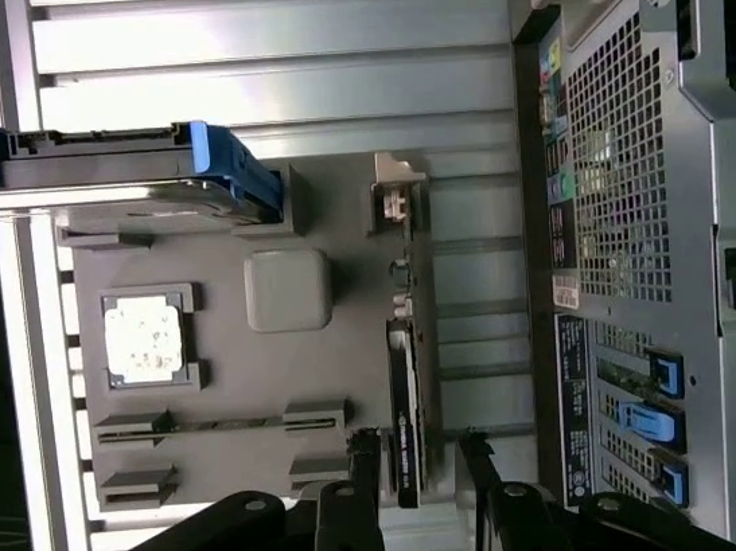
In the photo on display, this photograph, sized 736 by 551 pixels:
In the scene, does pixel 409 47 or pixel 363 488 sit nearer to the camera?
pixel 363 488

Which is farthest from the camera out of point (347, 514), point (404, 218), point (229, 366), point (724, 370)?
point (229, 366)

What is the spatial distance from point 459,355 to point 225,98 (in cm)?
21.4

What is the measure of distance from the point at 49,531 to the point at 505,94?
398 millimetres

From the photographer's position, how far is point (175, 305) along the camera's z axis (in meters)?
0.314

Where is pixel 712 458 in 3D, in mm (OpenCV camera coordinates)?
(115, 61, 168)

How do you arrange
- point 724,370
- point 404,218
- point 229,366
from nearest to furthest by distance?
1. point 724,370
2. point 404,218
3. point 229,366

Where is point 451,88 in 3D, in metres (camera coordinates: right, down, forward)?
(0.051, -0.115, 0.326)

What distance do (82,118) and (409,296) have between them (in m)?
0.237

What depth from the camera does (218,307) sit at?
32.4cm

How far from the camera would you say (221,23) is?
0.329 m

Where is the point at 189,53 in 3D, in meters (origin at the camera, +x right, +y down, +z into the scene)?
(-0.109, -0.135, 0.330)

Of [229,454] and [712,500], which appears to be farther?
[229,454]

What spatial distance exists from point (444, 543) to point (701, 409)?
212mm

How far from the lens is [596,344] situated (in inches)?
11.91

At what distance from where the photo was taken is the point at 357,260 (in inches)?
12.76

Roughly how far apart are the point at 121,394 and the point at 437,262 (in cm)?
20.4

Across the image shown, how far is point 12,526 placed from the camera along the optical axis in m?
1.183

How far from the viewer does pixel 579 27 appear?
256 mm

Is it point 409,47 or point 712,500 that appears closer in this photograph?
point 712,500

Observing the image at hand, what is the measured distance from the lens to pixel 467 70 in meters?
0.325

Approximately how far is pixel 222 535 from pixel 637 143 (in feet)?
0.654

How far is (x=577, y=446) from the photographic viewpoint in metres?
0.312
